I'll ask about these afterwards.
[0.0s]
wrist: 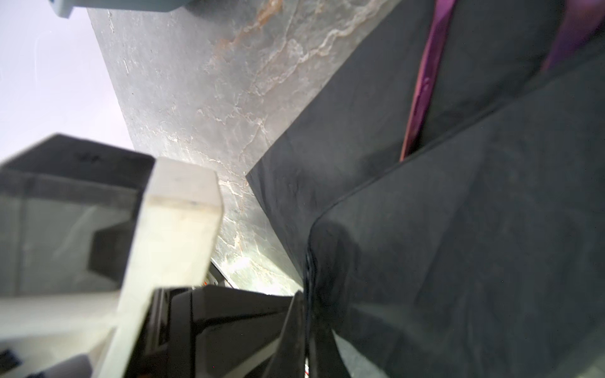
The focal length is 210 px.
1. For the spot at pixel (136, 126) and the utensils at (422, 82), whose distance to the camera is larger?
The spot at pixel (136, 126)
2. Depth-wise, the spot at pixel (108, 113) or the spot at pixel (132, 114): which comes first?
The spot at pixel (132, 114)
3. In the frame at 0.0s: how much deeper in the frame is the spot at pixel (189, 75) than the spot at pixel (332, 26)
Approx. 9.6 centimetres
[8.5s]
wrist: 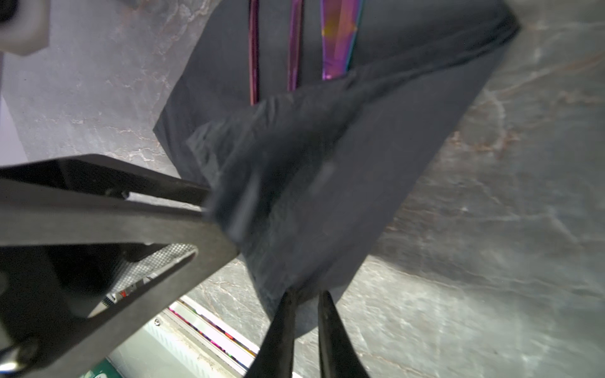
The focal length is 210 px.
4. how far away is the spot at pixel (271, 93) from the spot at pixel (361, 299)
Approx. 12.3 centimetres
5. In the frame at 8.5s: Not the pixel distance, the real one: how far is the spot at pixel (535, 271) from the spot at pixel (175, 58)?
Approx. 22.1 centimetres
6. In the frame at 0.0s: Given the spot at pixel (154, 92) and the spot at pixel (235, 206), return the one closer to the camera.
The spot at pixel (235, 206)
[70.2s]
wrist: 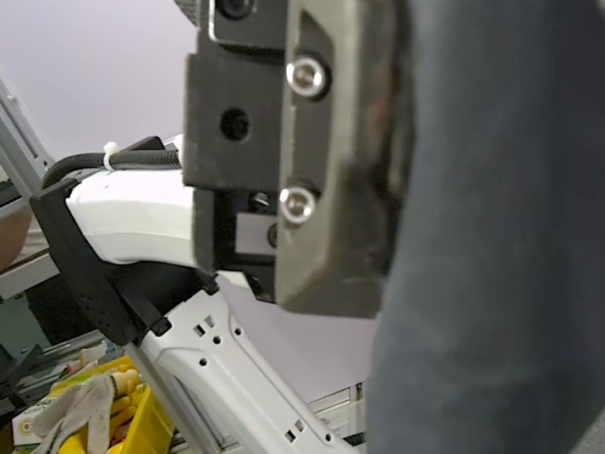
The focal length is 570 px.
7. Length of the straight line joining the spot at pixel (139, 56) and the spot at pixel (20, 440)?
Approx. 55.2 centimetres
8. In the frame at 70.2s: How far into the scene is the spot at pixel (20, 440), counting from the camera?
Approx. 91.6 centimetres
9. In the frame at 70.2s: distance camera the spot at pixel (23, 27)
Approx. 68.8 centimetres
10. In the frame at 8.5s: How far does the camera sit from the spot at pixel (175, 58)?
Approx. 14.5 centimetres
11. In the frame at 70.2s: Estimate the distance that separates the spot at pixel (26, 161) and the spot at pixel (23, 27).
Approx. 13.0 centimetres
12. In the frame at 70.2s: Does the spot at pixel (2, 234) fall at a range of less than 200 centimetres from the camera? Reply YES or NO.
YES
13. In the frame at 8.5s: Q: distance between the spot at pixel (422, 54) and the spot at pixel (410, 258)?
Approx. 8.5 centimetres
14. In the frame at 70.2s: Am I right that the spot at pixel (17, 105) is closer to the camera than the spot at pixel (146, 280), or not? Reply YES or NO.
NO
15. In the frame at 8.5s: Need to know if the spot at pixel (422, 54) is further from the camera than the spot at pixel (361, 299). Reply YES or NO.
NO
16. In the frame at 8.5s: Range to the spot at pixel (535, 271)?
Approx. 8.3 centimetres
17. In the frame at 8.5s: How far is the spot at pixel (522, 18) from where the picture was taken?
Approx. 6.8 centimetres
